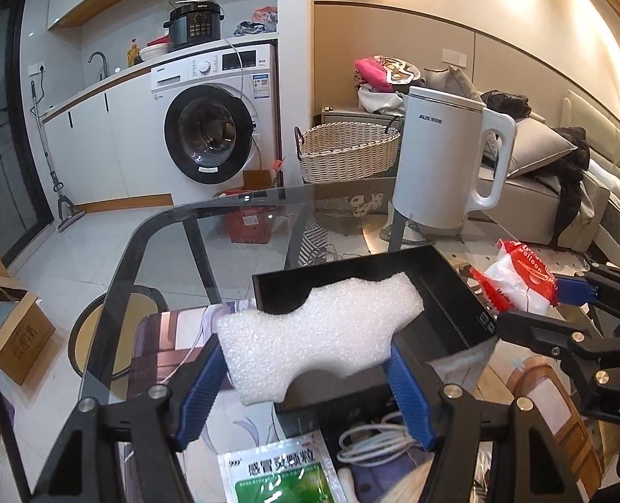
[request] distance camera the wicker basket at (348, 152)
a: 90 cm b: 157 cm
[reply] a
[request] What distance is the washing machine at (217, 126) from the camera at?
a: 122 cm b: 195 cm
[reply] a
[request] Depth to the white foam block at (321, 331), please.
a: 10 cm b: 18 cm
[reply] a
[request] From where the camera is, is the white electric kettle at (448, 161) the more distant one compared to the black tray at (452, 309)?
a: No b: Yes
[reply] b
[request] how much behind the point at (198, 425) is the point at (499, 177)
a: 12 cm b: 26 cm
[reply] b
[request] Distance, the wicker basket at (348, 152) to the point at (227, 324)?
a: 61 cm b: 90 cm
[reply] b
